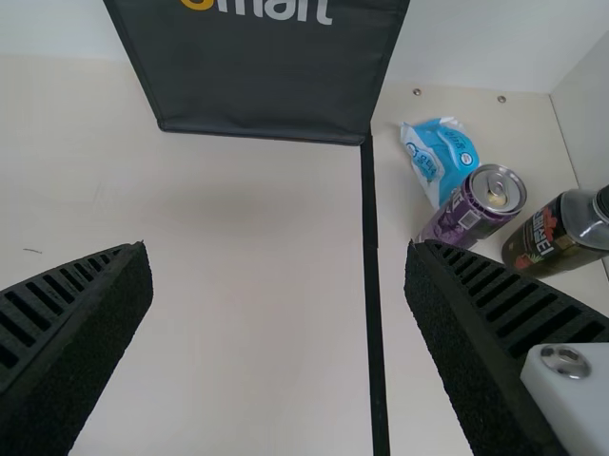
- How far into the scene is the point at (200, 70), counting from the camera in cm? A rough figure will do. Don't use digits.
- Forty-three centimetres.
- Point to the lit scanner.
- Lit scanner not found.
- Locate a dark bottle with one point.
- (561, 234)
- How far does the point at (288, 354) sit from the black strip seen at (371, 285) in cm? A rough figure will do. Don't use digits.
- Thirteen centimetres.
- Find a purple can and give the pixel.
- (476, 204)
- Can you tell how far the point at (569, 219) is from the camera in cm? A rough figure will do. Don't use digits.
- Thirty-seven centimetres.
